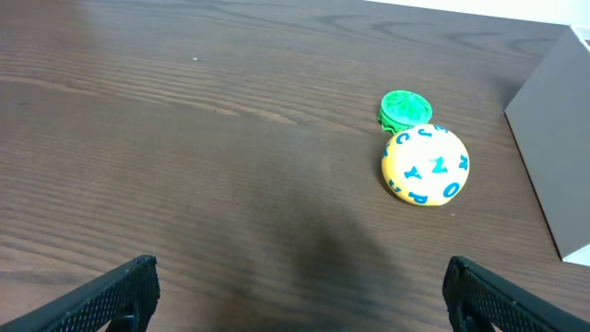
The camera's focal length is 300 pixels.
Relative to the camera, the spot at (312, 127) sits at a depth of 0.31 m.
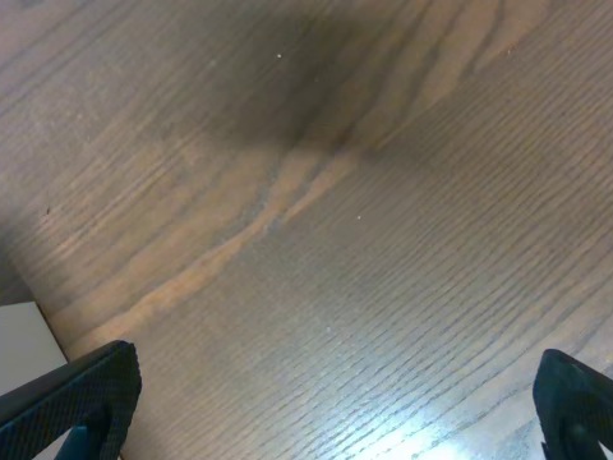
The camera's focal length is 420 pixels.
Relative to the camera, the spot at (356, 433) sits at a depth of 0.25 m.
